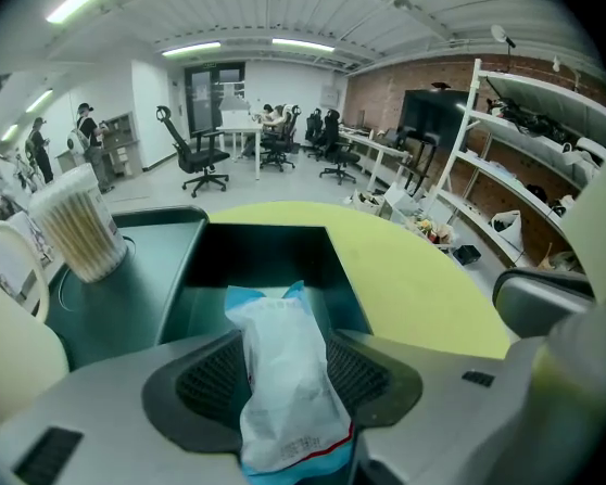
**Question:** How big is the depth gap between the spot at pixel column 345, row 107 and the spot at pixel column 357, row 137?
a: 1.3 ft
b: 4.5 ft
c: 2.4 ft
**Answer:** b

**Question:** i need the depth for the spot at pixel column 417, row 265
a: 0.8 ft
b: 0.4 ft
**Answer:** a

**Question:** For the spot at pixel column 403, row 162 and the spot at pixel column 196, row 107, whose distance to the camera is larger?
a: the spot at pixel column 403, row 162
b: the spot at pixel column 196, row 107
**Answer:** b

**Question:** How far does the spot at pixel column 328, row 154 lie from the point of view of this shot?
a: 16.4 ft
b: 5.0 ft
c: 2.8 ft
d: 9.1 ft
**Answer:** d

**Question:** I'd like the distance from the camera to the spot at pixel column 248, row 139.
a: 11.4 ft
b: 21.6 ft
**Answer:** a

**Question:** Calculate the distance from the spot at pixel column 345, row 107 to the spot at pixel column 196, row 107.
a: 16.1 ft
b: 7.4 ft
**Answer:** a

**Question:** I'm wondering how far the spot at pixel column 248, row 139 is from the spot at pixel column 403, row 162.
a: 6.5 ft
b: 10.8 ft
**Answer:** b

